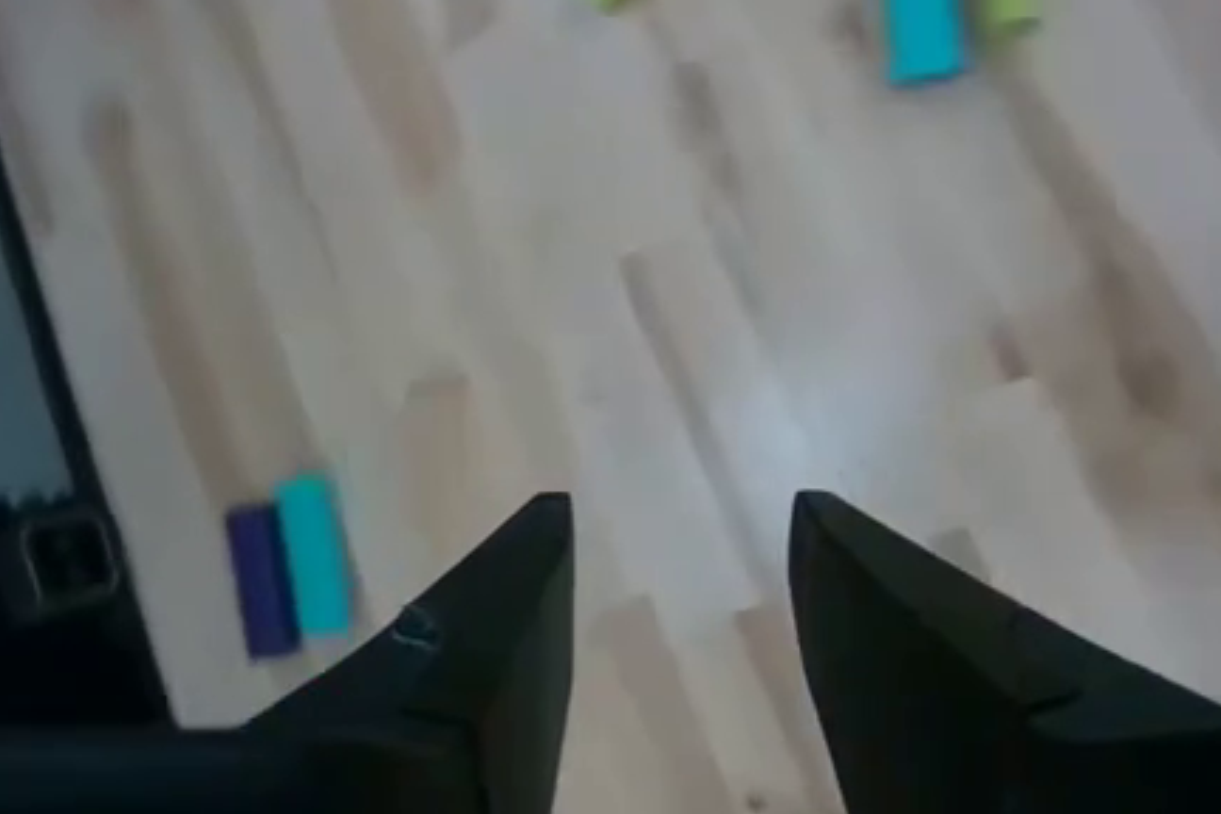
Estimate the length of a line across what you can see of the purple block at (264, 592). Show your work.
True size ≈ 7.2 cm
Endpoints: (249, 508), (276, 655)
Size in pixels = √((276 - 249)² + (655 - 508)²) = 149 px
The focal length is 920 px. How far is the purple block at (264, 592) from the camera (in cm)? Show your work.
Distance from the camera = focal length · true size / size in pixels = 920 · 7.2 / 149 = 44.5 cm
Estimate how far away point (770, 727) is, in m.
0.373
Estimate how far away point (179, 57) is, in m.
0.491
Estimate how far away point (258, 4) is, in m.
0.472
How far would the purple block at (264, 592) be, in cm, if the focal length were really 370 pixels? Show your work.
Distance from the camera = focal length · true size / size in pixels = 370 · 7.2 / 149 = 17.9 cm
